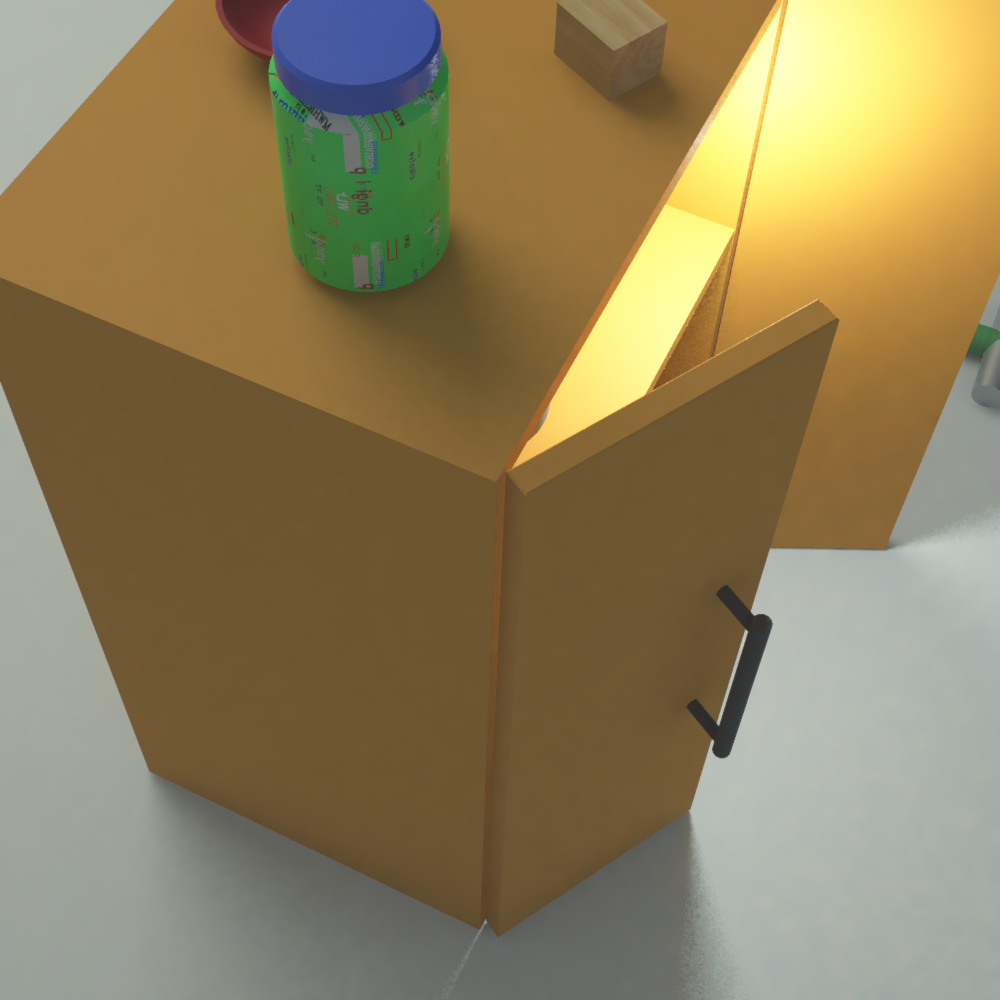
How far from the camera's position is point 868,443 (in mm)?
1141

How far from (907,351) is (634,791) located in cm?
33.0

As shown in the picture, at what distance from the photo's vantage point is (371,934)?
42.85 inches

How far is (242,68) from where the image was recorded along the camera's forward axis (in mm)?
769

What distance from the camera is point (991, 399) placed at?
4.357 ft

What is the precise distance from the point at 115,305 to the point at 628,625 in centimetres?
29.2

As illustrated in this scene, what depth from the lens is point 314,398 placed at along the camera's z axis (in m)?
0.67

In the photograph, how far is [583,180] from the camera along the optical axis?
735mm

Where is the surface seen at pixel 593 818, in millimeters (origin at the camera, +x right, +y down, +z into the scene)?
(58, 196, 1016)

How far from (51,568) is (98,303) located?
0.59m

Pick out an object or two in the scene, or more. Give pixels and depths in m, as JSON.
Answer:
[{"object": "block", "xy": [610, 42], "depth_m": 0.740}]

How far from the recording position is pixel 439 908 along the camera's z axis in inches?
43.08

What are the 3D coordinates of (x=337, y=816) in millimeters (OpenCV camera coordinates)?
(-103, 200, 1042)

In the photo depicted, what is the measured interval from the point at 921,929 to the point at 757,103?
22.20 inches

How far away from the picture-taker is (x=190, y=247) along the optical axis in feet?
2.32

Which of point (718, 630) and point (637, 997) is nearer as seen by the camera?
point (718, 630)

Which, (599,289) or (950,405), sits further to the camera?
(950,405)
